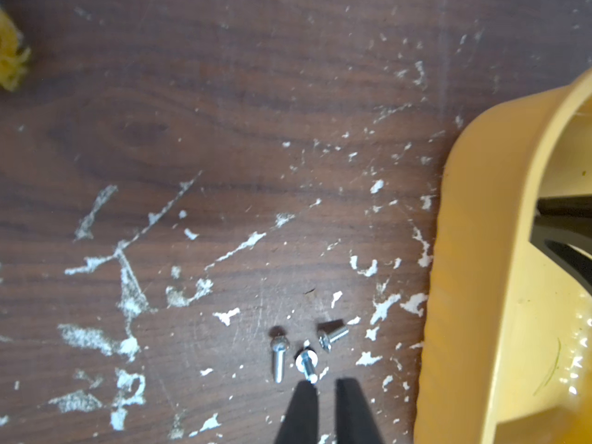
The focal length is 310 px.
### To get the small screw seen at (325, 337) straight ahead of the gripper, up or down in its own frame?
down

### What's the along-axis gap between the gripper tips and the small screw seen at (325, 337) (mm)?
60

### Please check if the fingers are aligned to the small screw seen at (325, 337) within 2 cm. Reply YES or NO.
NO

